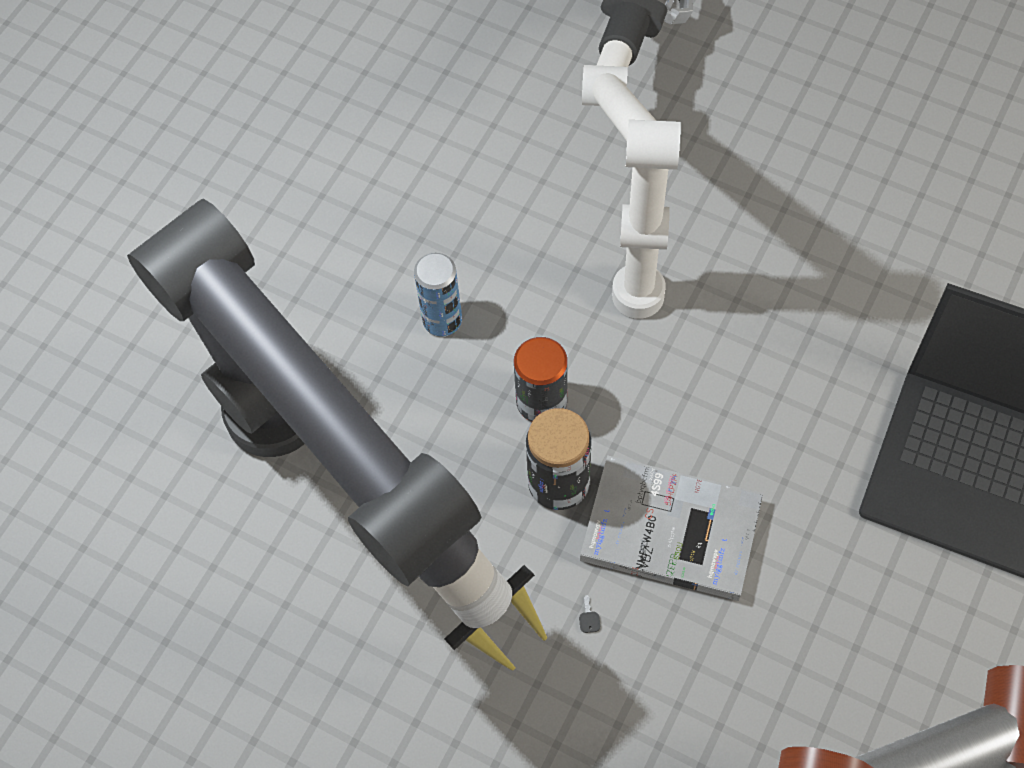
Which lies at the greater depth: point (339, 74) or the book @ (672, 527)?
Answer: point (339, 74)
Which lies at the greater depth: the can @ (540, 376) or point (692, 167)?
Answer: point (692, 167)
what depth is point (694, 498) at
Measure in m.
Answer: 1.83
camera to the jar @ (558, 459) distance pls
Measure in m.
Answer: 1.72
Quick check: how far is the book @ (672, 527) from the key @ (589, 618)? Measure in m.
Answer: 0.15
which of point (447, 35) and the key @ (589, 618) does the camera see from farther away
Answer: point (447, 35)
